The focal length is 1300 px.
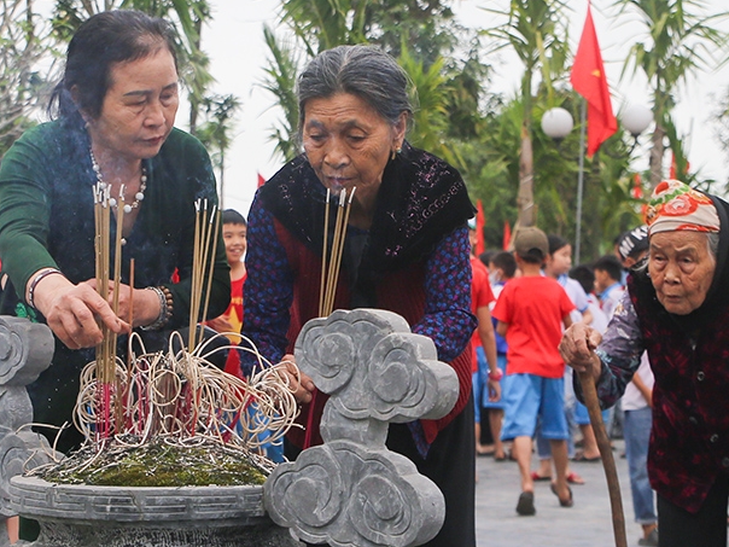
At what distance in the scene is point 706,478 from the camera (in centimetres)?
395

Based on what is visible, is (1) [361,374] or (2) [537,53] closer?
(1) [361,374]

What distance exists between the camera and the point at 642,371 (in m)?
7.29

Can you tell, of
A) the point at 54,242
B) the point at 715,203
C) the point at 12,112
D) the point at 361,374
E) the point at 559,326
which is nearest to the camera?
the point at 361,374

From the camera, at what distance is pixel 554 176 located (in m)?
20.5

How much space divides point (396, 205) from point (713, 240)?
122 centimetres

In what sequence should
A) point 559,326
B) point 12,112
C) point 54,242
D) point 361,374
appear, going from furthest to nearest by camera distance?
point 12,112 → point 559,326 → point 54,242 → point 361,374

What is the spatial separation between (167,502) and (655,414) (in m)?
2.34

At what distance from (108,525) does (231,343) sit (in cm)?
95

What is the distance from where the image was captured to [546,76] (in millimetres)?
17055

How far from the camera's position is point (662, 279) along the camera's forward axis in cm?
381

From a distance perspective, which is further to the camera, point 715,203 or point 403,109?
point 715,203

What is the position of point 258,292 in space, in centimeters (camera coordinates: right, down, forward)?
(-25, 5, 307)

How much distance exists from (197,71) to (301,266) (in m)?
1.08

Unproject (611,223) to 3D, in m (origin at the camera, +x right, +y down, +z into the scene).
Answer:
(4.31, -0.86, 23.11)

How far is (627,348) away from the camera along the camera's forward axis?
13.1 ft

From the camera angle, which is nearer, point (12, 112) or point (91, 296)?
point (91, 296)

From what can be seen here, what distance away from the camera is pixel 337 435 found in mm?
2163

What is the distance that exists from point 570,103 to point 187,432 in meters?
24.3

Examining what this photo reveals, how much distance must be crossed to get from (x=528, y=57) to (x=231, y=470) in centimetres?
1493

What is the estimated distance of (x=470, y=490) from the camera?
10.4ft

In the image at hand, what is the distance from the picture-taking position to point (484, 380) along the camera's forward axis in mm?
11715

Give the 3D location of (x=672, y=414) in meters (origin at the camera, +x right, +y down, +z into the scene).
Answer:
(0.93, 0.43, 3.99)
